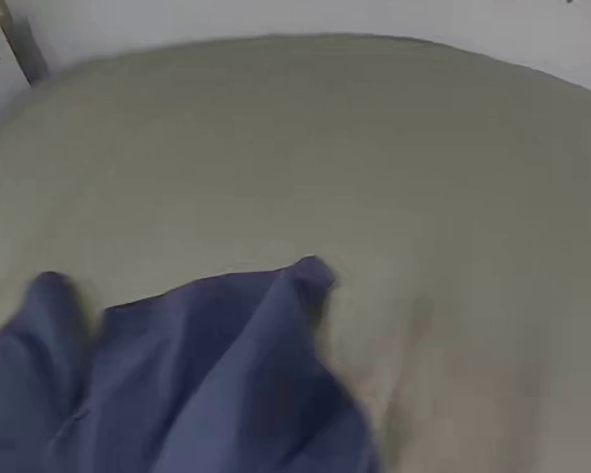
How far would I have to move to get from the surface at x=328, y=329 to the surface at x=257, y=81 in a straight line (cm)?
44.3
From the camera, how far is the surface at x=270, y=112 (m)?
0.442
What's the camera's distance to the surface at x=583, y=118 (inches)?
16.7
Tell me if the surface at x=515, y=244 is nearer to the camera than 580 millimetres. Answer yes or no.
yes
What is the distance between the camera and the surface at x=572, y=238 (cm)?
25.2
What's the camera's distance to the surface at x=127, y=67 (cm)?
76.9
